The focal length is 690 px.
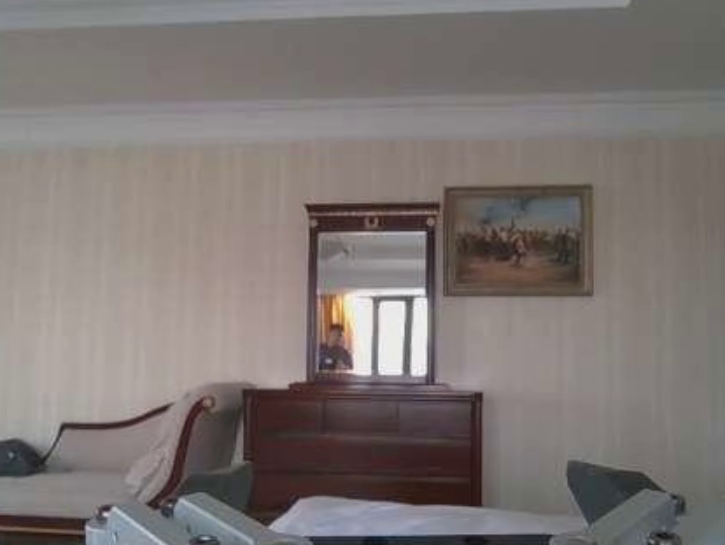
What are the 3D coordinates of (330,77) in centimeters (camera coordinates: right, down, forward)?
(-16.2, -97.8, 355.0)

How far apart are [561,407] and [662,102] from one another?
1695 millimetres

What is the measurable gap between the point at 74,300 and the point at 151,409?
2.494ft

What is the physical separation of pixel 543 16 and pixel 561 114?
0.895 m

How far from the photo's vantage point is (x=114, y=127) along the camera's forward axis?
3.999 m

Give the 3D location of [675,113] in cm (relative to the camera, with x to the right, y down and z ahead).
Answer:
(164.8, -83.9, 365.6)

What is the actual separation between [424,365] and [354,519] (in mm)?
2073

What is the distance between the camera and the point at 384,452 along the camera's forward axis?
3.148 meters

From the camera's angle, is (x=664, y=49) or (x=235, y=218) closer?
(x=664, y=49)

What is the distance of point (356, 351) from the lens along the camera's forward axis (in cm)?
365.0

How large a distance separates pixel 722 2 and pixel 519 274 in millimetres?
1504

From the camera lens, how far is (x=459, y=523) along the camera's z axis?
60.52 inches

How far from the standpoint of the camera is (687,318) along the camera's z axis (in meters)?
3.507

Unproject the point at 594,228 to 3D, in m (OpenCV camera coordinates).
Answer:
(1.220, -0.230, 3.626)

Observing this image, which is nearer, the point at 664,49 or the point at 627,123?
the point at 664,49

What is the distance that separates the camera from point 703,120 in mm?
3634

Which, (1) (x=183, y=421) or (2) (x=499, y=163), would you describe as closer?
(1) (x=183, y=421)

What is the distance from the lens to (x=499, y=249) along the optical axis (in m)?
3.660

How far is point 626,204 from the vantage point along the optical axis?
142.69 inches

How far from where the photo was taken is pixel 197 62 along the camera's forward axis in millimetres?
3396

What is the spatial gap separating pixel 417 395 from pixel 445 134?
1.462 metres
